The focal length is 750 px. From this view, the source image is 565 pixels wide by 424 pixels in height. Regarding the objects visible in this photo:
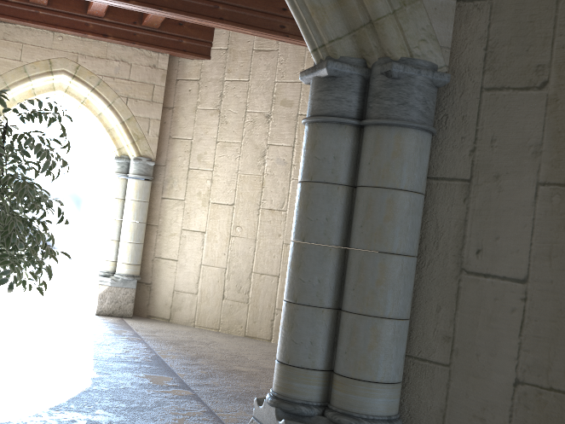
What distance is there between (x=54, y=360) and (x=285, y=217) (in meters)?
3.16

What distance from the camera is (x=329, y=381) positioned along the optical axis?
2836mm

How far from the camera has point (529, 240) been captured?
2632 mm

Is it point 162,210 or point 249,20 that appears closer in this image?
point 249,20

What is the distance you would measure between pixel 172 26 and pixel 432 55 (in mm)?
5844

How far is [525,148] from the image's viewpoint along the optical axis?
2.68m

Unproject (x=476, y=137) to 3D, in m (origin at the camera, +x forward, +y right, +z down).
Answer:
(2.80, 0.71, -0.27)

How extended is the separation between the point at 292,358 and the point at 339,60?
113 cm

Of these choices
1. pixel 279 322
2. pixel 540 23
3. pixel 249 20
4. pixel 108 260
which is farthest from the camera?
pixel 108 260

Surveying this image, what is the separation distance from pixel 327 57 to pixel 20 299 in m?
6.75

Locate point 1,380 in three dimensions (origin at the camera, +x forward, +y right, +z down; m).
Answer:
(4.49, -1.70, 1.02)

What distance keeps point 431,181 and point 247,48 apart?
5597mm

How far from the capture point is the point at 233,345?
284 inches

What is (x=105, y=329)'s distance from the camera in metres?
7.10

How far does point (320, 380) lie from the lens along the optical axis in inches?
111

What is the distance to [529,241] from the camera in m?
2.63

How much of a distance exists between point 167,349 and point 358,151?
4.05m

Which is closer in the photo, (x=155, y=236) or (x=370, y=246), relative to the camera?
(x=370, y=246)

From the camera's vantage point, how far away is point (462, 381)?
273 centimetres

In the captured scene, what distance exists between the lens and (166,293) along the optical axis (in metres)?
8.33

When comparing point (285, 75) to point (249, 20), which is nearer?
point (249, 20)

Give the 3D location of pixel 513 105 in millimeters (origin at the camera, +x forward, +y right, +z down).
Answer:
(2726, 818, -378)

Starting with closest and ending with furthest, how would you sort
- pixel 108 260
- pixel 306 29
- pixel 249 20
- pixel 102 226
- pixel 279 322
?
1. pixel 306 29
2. pixel 249 20
3. pixel 279 322
4. pixel 108 260
5. pixel 102 226
